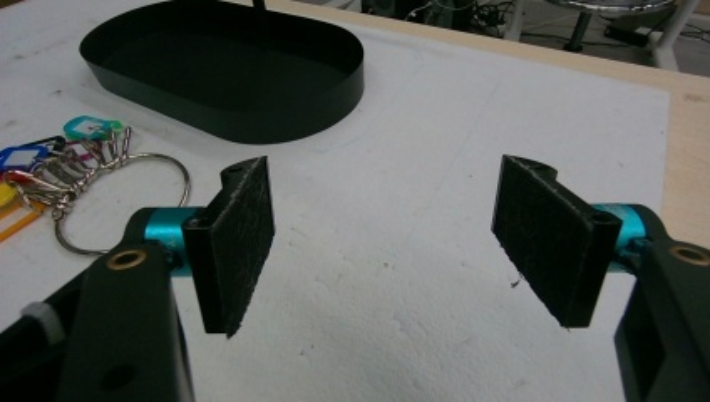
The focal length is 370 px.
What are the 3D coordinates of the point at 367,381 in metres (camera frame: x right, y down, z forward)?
(0.006, 0.080, 0.160)

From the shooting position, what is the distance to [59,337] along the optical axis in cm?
6.5

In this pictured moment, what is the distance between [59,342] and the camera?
2.45 inches

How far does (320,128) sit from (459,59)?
16.2 cm

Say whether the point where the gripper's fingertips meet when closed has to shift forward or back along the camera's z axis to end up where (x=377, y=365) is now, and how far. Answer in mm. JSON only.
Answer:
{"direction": "forward", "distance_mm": 52}

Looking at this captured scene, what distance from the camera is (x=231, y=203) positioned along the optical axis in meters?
0.083

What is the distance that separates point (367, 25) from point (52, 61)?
0.349 metres

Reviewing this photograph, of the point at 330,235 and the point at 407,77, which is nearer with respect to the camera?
the point at 330,235

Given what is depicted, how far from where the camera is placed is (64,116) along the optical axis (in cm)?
31.9

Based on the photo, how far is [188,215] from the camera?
0.281 ft

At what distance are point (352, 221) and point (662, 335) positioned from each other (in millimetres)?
170

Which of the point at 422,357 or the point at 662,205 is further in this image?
the point at 662,205

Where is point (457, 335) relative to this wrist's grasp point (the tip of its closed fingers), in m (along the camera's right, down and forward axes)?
(0.040, 0.057, 0.059)

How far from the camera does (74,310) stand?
0.220 ft

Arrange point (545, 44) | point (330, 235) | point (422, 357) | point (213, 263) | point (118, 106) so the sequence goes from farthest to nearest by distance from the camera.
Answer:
point (545, 44) > point (118, 106) > point (330, 235) > point (422, 357) > point (213, 263)

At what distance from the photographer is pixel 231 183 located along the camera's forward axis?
9.2 centimetres

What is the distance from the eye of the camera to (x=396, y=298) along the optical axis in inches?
7.29

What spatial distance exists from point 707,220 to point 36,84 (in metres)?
0.558

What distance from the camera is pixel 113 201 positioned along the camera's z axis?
24.4cm

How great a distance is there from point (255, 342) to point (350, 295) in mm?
51

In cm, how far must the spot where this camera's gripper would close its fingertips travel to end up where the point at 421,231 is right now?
10.5

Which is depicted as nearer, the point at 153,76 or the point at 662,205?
the point at 662,205

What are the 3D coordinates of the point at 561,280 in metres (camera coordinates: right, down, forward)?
(0.046, 0.018, 0.080)

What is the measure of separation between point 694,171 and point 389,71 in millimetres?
237

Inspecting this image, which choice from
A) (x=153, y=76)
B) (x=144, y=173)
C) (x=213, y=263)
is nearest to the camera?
(x=213, y=263)

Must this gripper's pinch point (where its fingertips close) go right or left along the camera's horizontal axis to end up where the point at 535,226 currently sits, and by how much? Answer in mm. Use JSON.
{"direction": "right", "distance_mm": 35}

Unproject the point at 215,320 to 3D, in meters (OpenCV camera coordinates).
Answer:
(-0.029, 0.025, 0.077)
